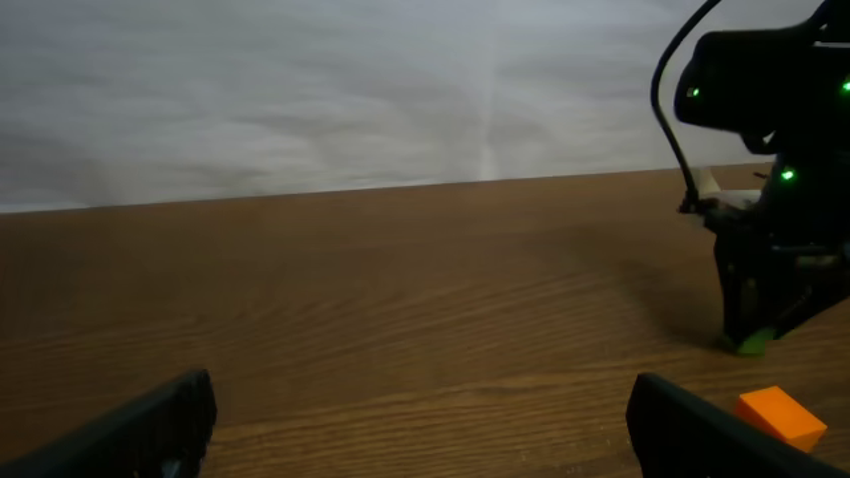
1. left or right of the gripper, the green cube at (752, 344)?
right
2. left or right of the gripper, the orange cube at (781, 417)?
right
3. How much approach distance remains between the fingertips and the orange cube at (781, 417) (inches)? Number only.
3.5
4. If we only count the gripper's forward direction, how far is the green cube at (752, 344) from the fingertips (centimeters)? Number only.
21.2
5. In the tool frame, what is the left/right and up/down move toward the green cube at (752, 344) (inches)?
right 10.6 / down 6.2
